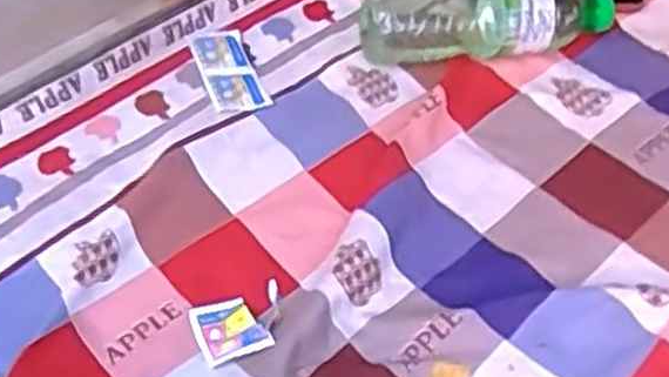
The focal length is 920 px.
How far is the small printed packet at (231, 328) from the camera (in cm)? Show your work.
Edges: (200, 351), (268, 328)
True span ≈ 4.8 cm
Span in the image = sqrt((268 - 200)^2 + (351 - 328)^2) = 72 px
Depth = focal length * true span / span in the image = 920 * 4.8 / 72 = 61.3 cm
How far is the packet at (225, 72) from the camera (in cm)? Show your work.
Edges: (209, 31), (246, 113)
True span ≈ 7.6 cm
Span in the image = sqrt((246 - 209)^2 + (113 - 31)^2) = 90 px
Depth = focal length * true span / span in the image = 920 * 7.6 / 90 = 77.7 cm
